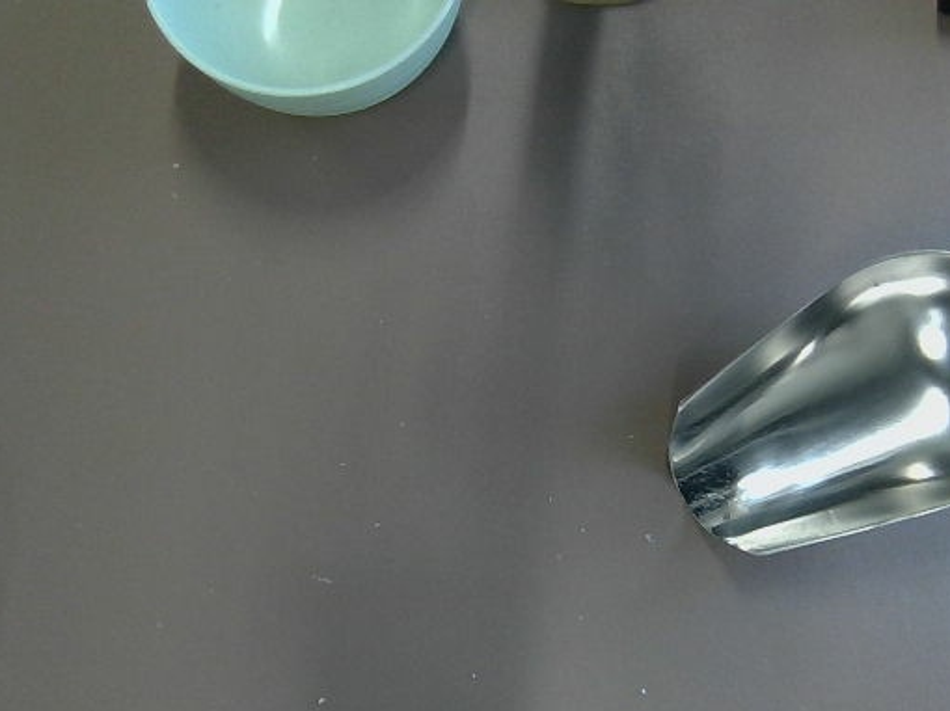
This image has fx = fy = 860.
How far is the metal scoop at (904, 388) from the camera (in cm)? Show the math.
Actual span ≈ 10.1 cm
Endpoints: (868, 266), (941, 508)
Span in the image = √((941 − 868)² + (508 − 266)²) = 253 px
Distance = focal length × actual span ÷ span in the image = 860 × 10.1 ÷ 253 = 34.3 cm
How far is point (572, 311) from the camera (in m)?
0.376
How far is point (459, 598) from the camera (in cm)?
36.2
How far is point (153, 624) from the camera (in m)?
0.367
